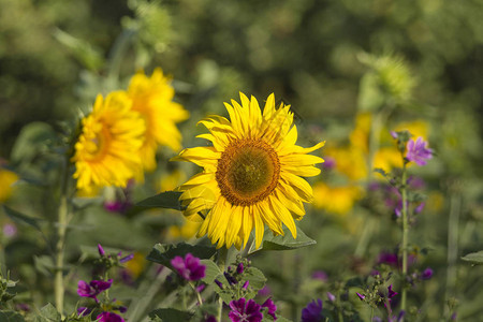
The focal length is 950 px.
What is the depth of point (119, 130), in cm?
124.1
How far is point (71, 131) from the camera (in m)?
1.166
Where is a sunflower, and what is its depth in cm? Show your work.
Position in the image: (249, 174)
Edge pixels: (218, 247), (273, 94)
Span in pixels = √((273 − 218)² + (247 − 94)²) = 163 px
Real span ≈ 16.4 cm
Depth = focal length × real span / span in pixels = 950 × 16.4 / 163 = 95.6 cm
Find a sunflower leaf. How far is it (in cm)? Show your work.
Position in the image: (178, 251)
Edge pixels: (147, 255), (215, 249)
Span in pixels = √((215 − 147)² + (255 − 249)²) = 68 px
Real span ≈ 6.6 cm
Depth = focal length × real span / span in pixels = 950 × 6.6 / 68 = 92.2 cm
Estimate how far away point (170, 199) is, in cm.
93.6
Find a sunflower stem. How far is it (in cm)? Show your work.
Position in the image: (61, 239)
Edge pixels: (61, 316), (66, 159)
Span in pixels = √((66 − 61)² + (316 − 159)²) = 157 px
Real span ≈ 19.7 cm
Depth = focal length × real span / span in pixels = 950 × 19.7 / 157 = 119.2 cm
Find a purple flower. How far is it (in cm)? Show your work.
Position in the image: (189, 267)
Edge pixels: (171, 260), (204, 274)
Span in pixels = √((204 − 171)² + (274 − 260)²) = 36 px
Real span ≈ 3.3 cm
Depth = focal length × real span / span in pixels = 950 × 3.3 / 36 = 87.1 cm
